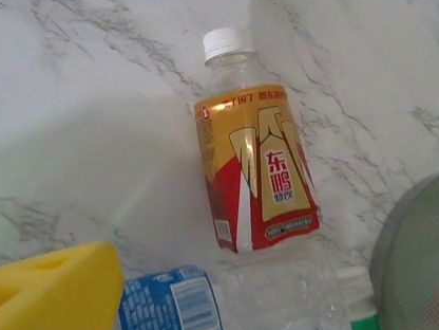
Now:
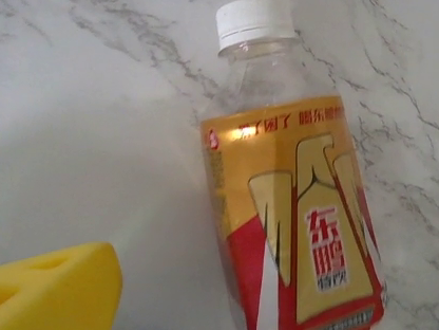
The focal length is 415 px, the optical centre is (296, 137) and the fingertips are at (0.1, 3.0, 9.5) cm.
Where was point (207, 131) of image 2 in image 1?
[200, 108]
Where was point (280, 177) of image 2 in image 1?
[248, 131]
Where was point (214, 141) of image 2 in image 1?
[206, 113]
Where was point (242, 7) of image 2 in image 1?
[220, 33]
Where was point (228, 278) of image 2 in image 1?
[214, 208]
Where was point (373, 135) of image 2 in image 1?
[310, 124]
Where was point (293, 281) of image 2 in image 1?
[259, 195]
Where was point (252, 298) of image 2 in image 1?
[233, 209]
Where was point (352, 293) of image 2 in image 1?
[297, 205]
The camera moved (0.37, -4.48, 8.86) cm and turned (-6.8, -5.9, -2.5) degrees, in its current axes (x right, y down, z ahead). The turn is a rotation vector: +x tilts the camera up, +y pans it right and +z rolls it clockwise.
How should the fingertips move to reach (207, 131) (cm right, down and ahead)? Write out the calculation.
Same point in image 1: (200, 108)
Lens distortion: small
Corrected for the turn = (200, 108) rotated by (6.8, 5.9, 2.5) degrees = (245, 56)
Shift in y = 56 - 131 = -75 px
Pixels from centre = 56 - 137 = -81 px
Depth = (focal length * move down - pixels from centre * move ahead) / shift = (415 * (-4.48) - (-81) * 8.86) / (-75) = (-1859.2 - (-717.66)) / (-75) = -1141.54 / (-75) = 15.2 cm
Right of the camera = (x - centre x) * depth / focal length = (207 - 296) * 15.2 / 415 = -3.3 cm
Down from the camera = (y - centre y) * depth / focal length = (131 - 137) * 15.2 / 415 = -0.2 cm
Offset = (right, down, depth) - fingertips = (-3.3, -0.2, 15.2) - (0.1, 3.0, 9.5) = (-3.4, -3.2, 5.7) cm
Between the fingers? no
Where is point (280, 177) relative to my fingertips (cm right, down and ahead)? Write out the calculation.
Same point in image 1: (248, 131)
Lens distortion: small
Corrected for the turn = (248, 131) rotated by (6.8, 5.9, 2.5) degrees = (292, 80)
Shift in y = 80 - 177 = -97 px
Pixels from centre = 80 - 137 = -57 px
Depth = (focal length * move down - pixels from centre * move ahead) / shift = (415 * (-4.48) - (-57) * 8.86) / (-97) = (-1859.2 - (-505.02)) / (-97) = -1354.18 / (-97) = 14.0 cm
Right of the camera = (x - centre x) * depth / focal length = (280 - 296) * 14.0 / 415 = -0.5 cm
Down from the camera = (y - centre y) * depth / focal length = (177 - 137) * 14.0 / 415 = 1.3 cm
Offset = (right, down, depth) - fingertips = (-0.5, 1.3, 14.0) - (0.1, 3.0, 9.5) = (-0.6, -1.7, 4.5) cm
Between the fingers? no
